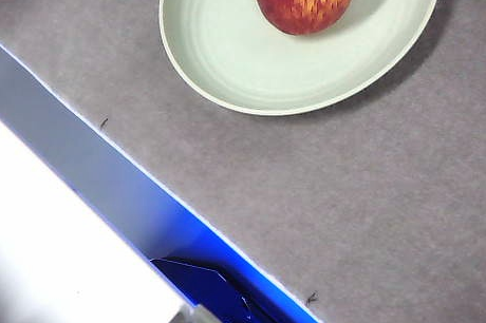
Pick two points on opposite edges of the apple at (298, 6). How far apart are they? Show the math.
Actual size ≈ 6.0 cm
Edges: (259, 6), (348, 6)
Size in the image = 348 - 259 = 89 px
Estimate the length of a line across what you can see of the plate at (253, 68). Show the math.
Actual size ≈ 17.4 cm
Edges: (164, 46), (411, 46)
Size in the image = 411 - 164 = 247 px
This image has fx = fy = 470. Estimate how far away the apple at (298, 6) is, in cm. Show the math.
Distance = focal length · actual size / size in the image = 470 · 6.0 / 89 = 31.7 cm
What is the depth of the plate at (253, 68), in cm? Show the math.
Distance = focal length · actual size / size in the image = 470 · 17.4 / 247 = 33.1 cm
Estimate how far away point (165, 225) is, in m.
1.201
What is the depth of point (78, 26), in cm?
42.5
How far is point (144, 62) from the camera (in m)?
0.397
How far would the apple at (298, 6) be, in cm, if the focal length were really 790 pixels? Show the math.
Distance = focal length · actual size / size in the image = 790 · 6.0 / 89 = 53.3 cm
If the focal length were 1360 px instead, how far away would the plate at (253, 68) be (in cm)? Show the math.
Distance = focal length · actual size / size in the image = 1360 · 17.4 / 247 = 95.8 cm
